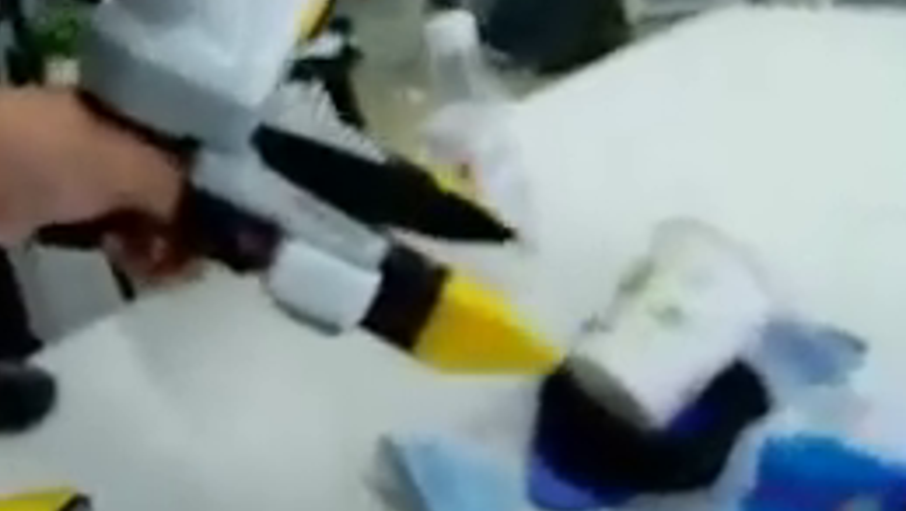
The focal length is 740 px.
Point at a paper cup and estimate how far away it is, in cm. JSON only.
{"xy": [694, 309], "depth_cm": 29.8}
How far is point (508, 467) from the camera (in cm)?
32.6
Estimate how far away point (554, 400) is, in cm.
33.9
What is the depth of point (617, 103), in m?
0.81
